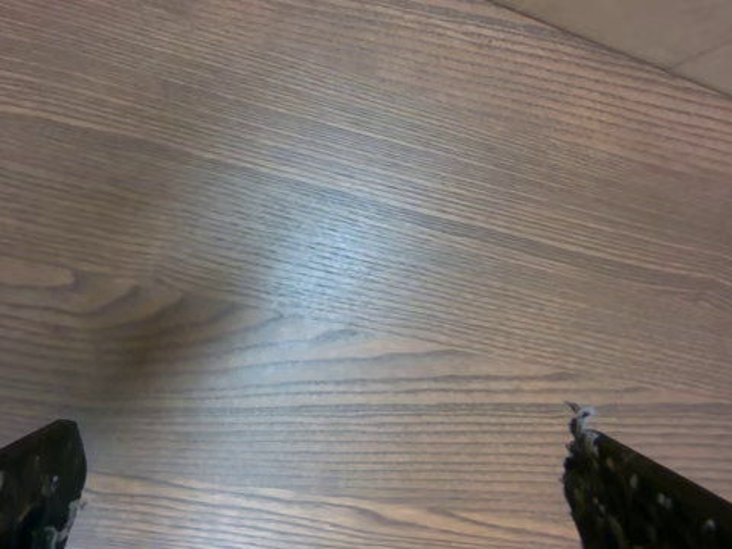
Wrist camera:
Question: please estimate depth for the spot at pixel x=615, y=151
I need it in inches.
Answer: around 16.3 inches

Question: Need the farther of the spot at pixel x=528, y=141 and the spot at pixel x=726, y=517 from the camera.
Answer: the spot at pixel x=528, y=141

Question: Report the depth value at the spot at pixel x=417, y=417. I need it in inches.
Answer: around 14.6 inches

Question: How much distance separates the camera from the spot at pixel x=728, y=467 (inches)?
Answer: around 18.3 inches

Question: What's the depth to the spot at pixel x=607, y=314 (inches)?
Answer: around 16.5 inches

Question: What's the depth to the spot at pixel x=177, y=266 (inches)?
Answer: around 12.4 inches

Question: Distance from the spot at pixel x=528, y=141 to the spot at pixel x=726, y=517 (inches)?
Answer: around 14.2 inches

